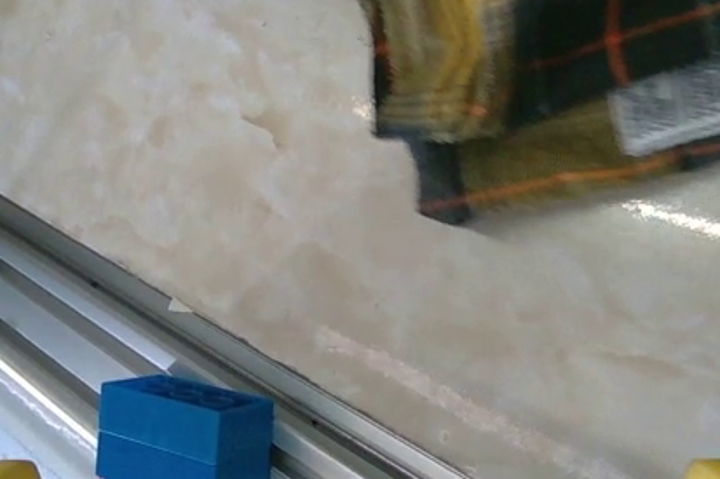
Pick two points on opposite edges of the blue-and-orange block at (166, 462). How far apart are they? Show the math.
Physical size ≈ 7.0 cm
Opposite edges: (97, 457), (270, 471)
Size in the image = √((270 − 97)² + (471 − 457)²) = 174 px
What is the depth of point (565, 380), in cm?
20.9
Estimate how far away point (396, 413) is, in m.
0.239
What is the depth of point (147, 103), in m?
0.310
